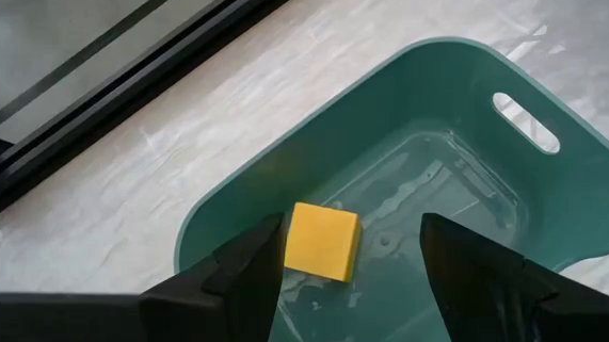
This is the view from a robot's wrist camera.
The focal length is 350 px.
The small teal tray at pixel (564, 189) lies at a distance from the yellow cube at pixel (322, 241) of about 4 inches.
Between the point at (502, 335) and the yellow cube at pixel (322, 241), the one lying at greater depth is the yellow cube at pixel (322, 241).
Measured from the camera, the small teal tray at pixel (564, 189) is 5 inches away.
The point at (526, 240) has a depth from the camera of 6 inches.
From the camera's viewpoint, the closer of the point at (555, 338) and the point at (366, 134) is the point at (555, 338).
In this photo, of the point at (21, 243) and the point at (30, 98), the one closer to the camera is the point at (21, 243).
